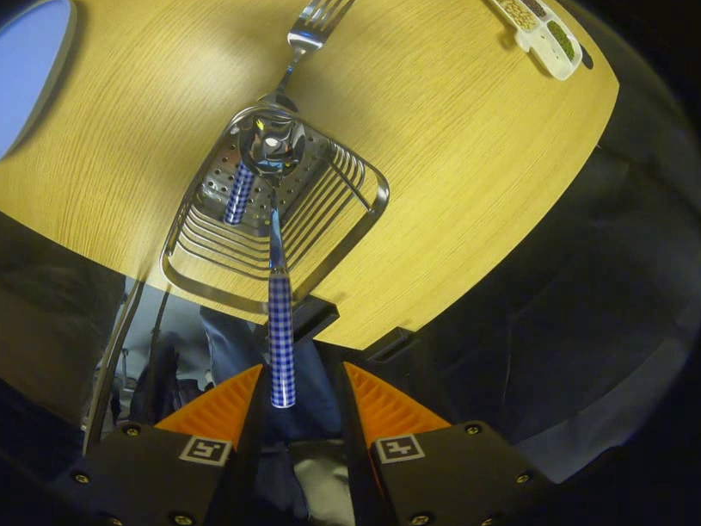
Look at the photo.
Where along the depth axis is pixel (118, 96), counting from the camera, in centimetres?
Approx. 11 centimetres
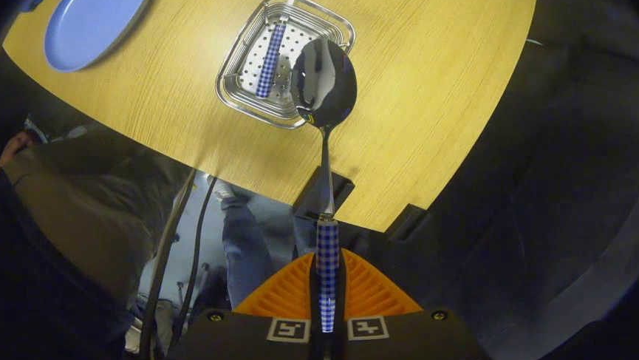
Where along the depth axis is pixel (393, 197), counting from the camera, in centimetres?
Approx. 34 centimetres
